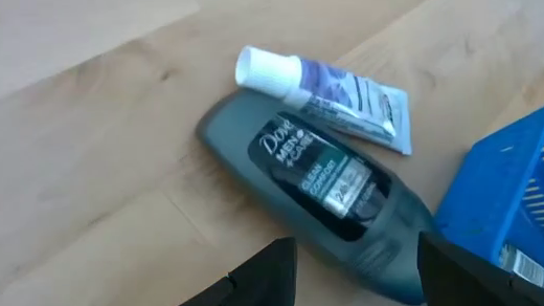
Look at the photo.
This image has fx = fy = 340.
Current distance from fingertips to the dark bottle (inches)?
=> 0.7 inches
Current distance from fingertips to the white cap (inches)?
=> 2.9 inches
